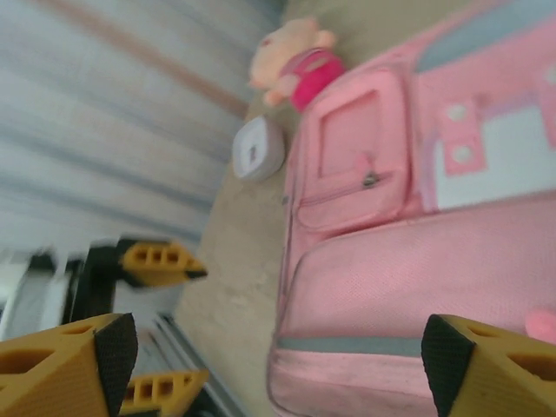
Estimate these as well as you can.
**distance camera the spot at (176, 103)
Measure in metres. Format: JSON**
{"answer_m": 0.670}

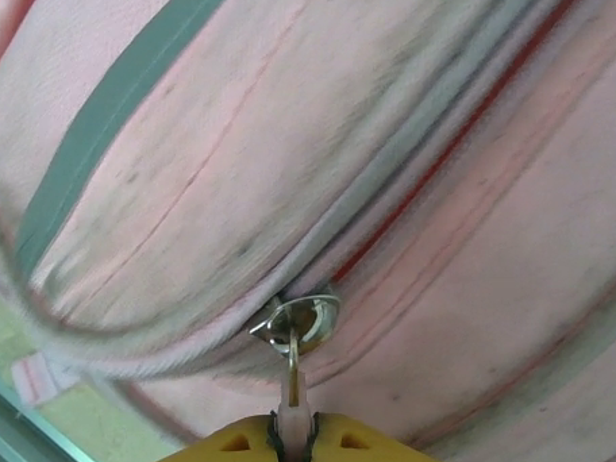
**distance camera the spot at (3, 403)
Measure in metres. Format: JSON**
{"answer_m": 0.283}

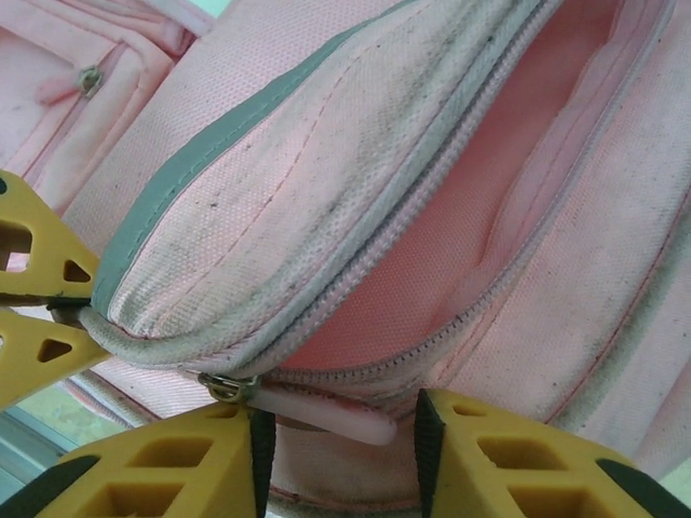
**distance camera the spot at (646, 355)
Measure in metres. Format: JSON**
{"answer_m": 0.092}

